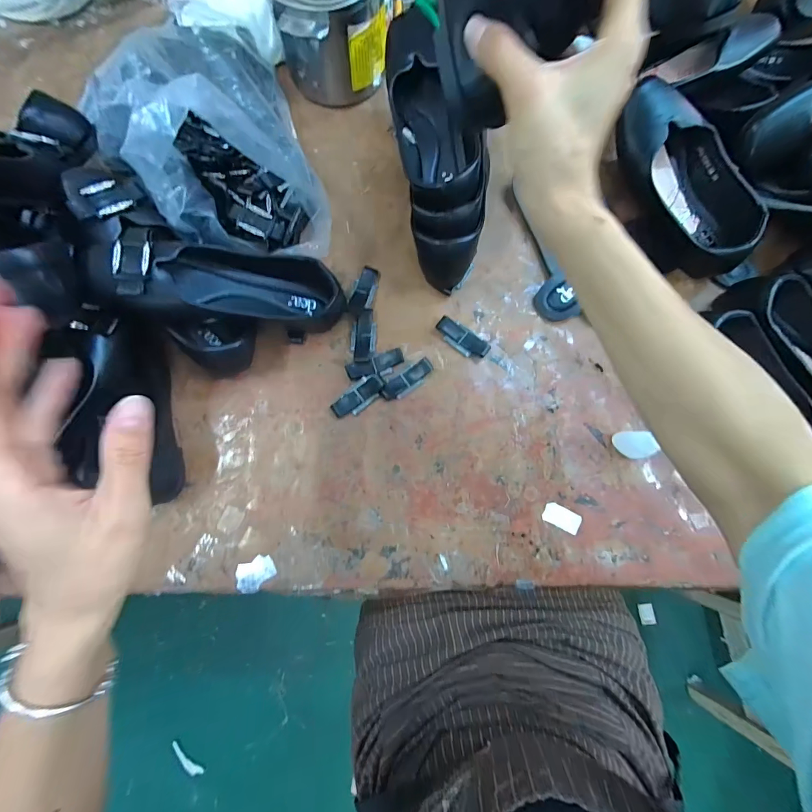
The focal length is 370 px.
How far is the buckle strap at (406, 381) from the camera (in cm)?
43.2
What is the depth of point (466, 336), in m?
0.44
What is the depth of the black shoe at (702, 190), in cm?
43.1
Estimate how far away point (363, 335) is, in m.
0.44
